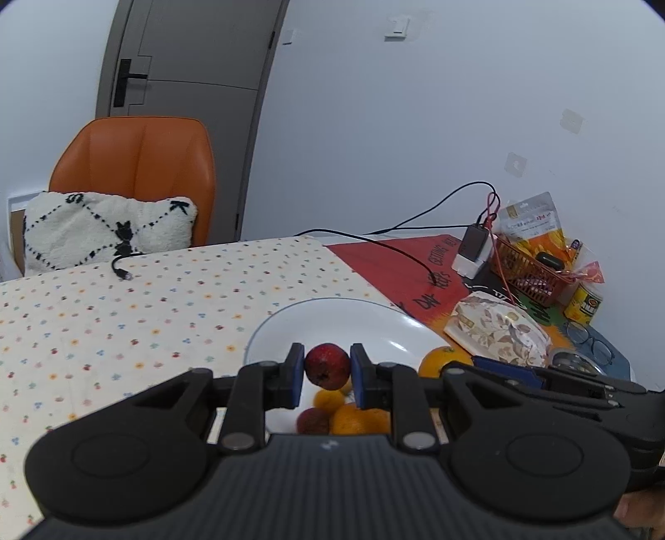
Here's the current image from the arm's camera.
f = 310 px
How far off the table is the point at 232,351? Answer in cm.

approx. 0.0 centimetres

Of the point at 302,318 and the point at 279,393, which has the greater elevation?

the point at 279,393

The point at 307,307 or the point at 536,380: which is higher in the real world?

the point at 536,380

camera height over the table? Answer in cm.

approx. 21.9 centimetres

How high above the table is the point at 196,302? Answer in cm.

approx. 0.0 centimetres

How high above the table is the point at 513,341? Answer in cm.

approx. 5.1 centimetres

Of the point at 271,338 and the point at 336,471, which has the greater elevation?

the point at 336,471

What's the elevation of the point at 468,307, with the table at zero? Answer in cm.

approx. 5.1 centimetres

